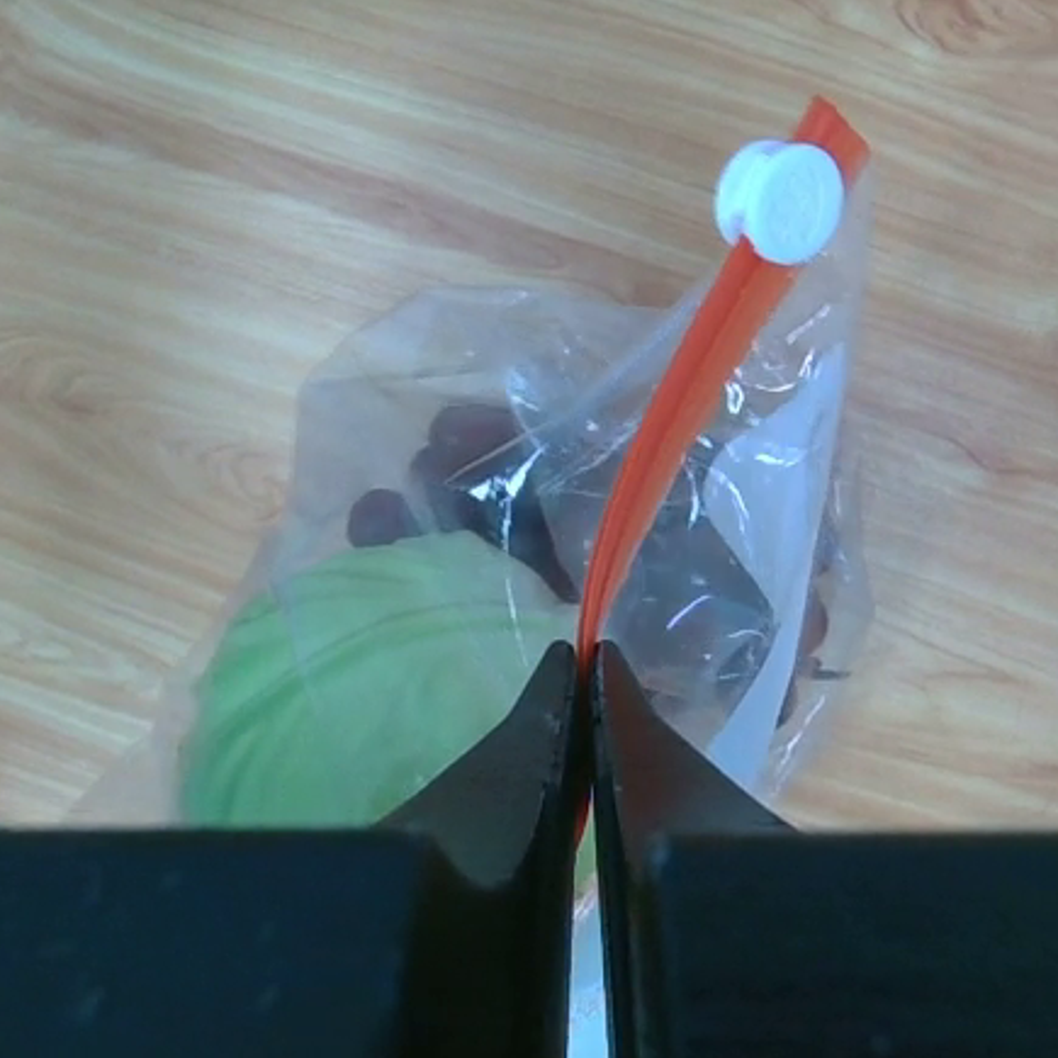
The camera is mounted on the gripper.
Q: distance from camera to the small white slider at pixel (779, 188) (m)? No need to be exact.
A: About 0.12 m
